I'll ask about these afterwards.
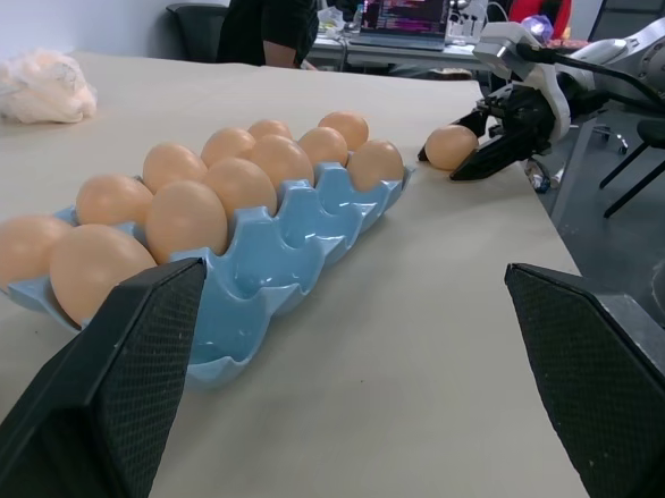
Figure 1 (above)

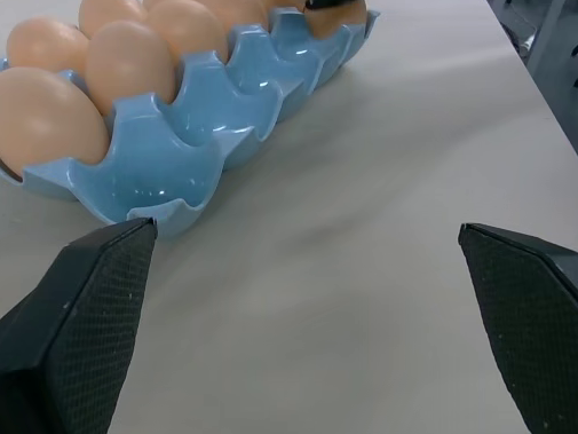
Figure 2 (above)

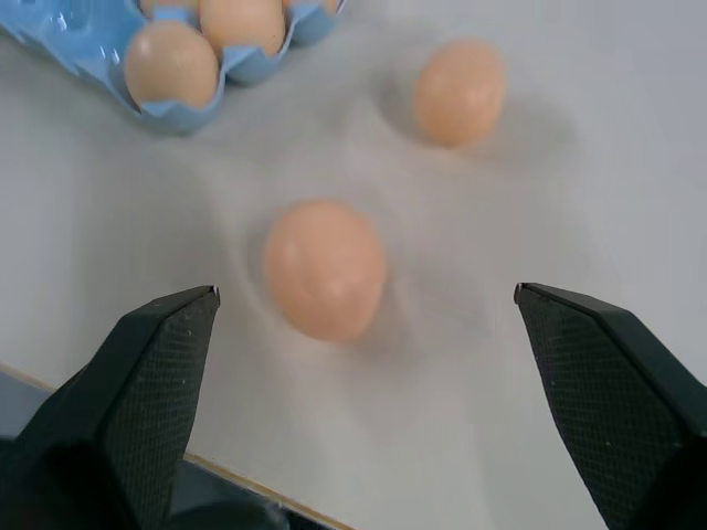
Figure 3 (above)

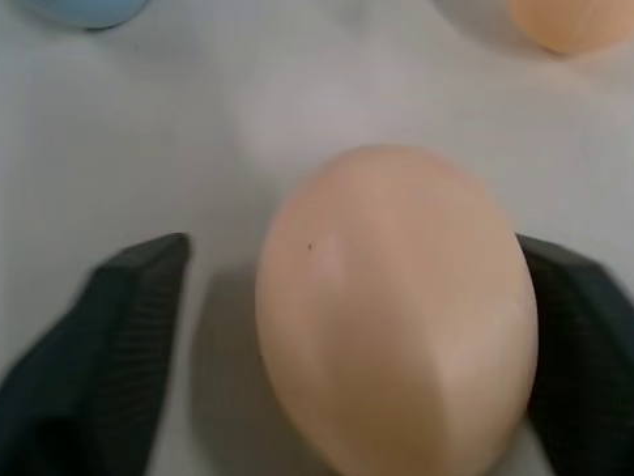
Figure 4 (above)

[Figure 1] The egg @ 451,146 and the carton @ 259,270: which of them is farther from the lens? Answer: Farther: the egg
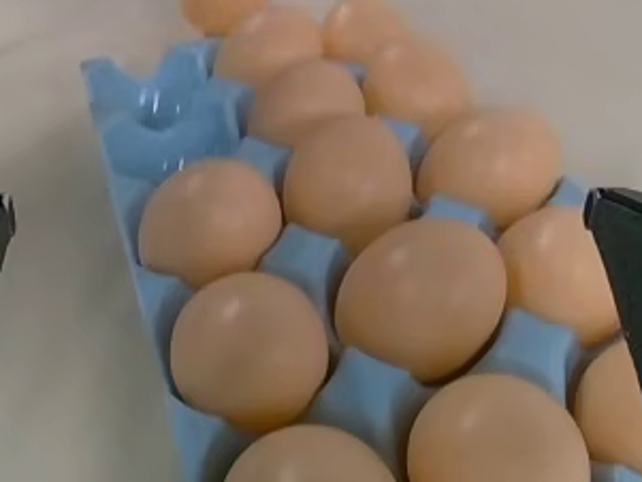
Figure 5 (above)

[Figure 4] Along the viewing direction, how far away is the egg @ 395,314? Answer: Roughly 6.6 cm.
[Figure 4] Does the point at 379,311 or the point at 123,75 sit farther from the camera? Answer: I'd go with the point at 123,75.
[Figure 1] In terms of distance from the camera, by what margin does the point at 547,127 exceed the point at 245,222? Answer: The point at 547,127 sits 16.4 cm further back.
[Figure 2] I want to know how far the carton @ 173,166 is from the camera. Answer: I'd say 16.9 cm.
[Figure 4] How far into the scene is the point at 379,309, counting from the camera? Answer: The point at 379,309 sits about 6.7 cm away.
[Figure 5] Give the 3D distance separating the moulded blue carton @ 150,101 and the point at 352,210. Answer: Approximately 12.1 cm.
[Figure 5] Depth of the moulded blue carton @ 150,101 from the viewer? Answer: The moulded blue carton @ 150,101 sits about 33.1 cm away.
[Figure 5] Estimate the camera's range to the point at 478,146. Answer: It's 26.8 cm away.
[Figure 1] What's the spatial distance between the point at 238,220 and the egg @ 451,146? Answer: My estimate is 23.9 cm.
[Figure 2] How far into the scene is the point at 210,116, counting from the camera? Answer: Roughly 19.5 cm from the viewpoint.
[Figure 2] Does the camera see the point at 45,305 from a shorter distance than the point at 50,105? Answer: Yes.
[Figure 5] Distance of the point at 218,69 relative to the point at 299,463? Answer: I get 18.6 cm.
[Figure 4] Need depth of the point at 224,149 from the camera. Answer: It's about 12.1 cm away.
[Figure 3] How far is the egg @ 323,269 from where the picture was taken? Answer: Close to 13.8 cm.
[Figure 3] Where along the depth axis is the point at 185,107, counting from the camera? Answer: That's 18.2 cm.
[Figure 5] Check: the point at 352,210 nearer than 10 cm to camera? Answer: No.
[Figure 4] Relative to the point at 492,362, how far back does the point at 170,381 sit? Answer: I'd say 2.4 cm.
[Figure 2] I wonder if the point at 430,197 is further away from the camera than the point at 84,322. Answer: Yes.
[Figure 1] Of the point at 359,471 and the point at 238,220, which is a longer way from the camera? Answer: The point at 238,220 sits farther back.
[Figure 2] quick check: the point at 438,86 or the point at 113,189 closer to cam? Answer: The point at 113,189 is nearer.
